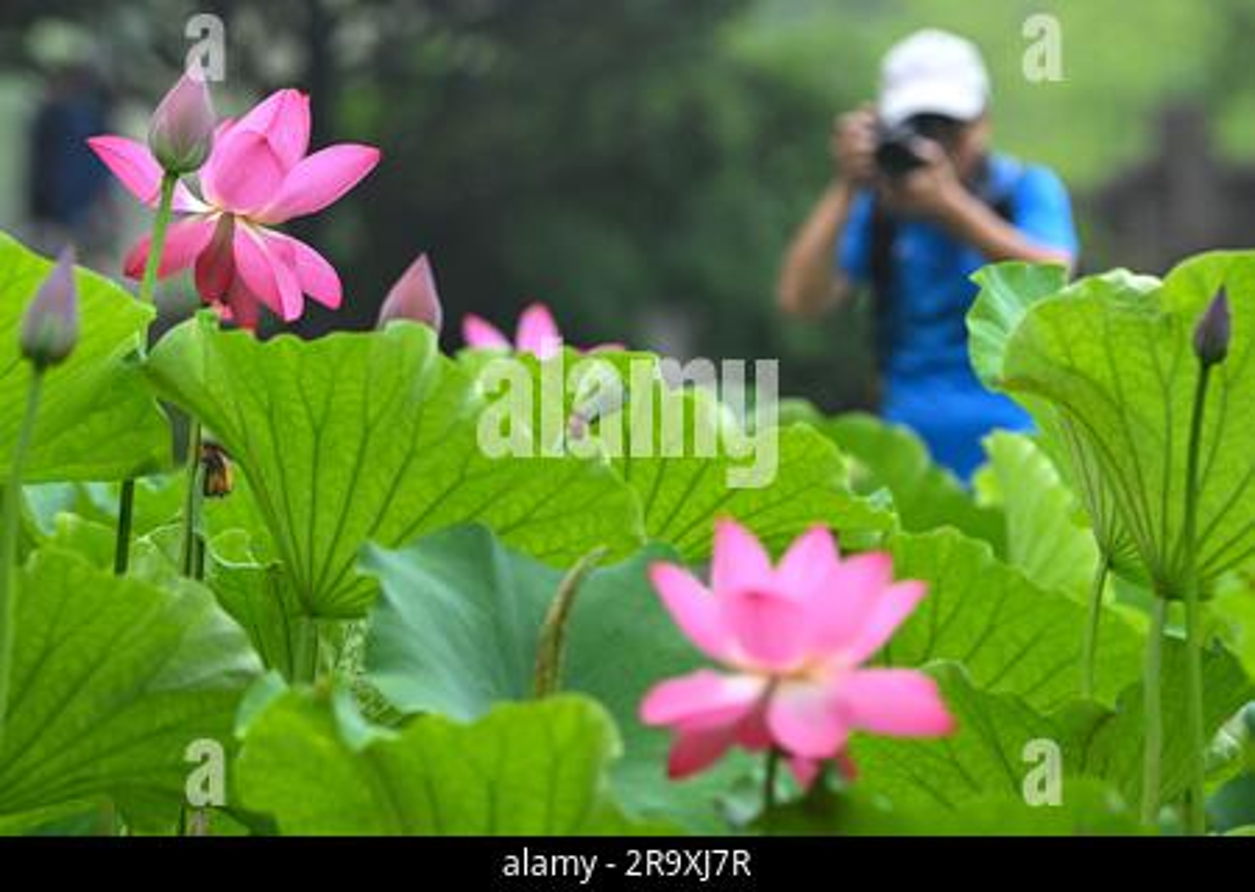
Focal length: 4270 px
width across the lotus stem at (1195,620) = 0.01 m
